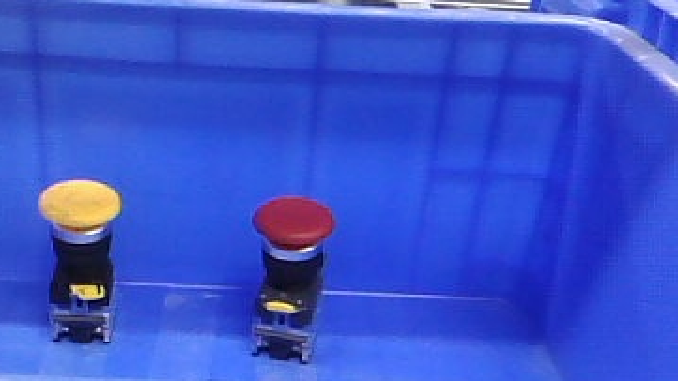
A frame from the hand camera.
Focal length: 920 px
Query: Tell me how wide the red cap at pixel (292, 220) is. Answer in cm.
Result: 3.8 cm
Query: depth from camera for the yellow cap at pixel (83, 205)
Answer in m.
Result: 0.435 m
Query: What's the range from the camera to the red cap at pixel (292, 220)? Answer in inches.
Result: 17.3 in
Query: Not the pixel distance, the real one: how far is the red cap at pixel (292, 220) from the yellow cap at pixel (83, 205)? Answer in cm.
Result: 9.8 cm
